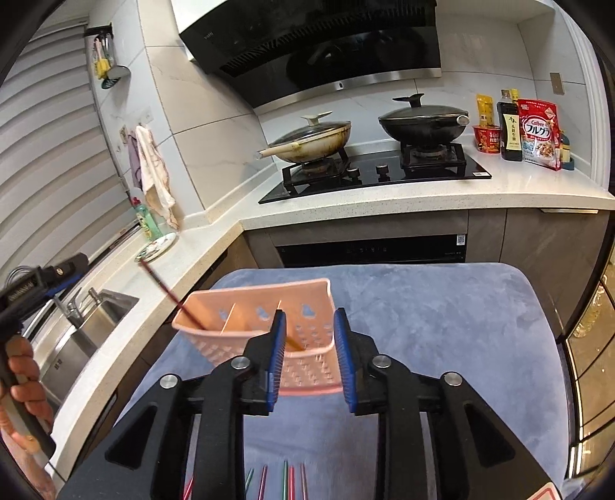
Operator: Let me know the depth of pixel (296, 380). In cm, please. Format: JSON
Robot: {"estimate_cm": 26.1}
Operator: Let me know the depth of pixel (307, 97). In cm, please. Format: JSON
Robot: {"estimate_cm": 89.6}
Operator: Let me know the depth of pixel (494, 232). In cm, please. Format: JSON
Robot: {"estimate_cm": 49.9}
Operator: Let me know the depth of pixel (394, 90). In cm, please. Format: JSON
Robot: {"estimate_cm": 79.7}
Operator: Let me know the depth of pixel (120, 362). In cm, please. Format: JSON
Robot: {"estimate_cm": 34.1}
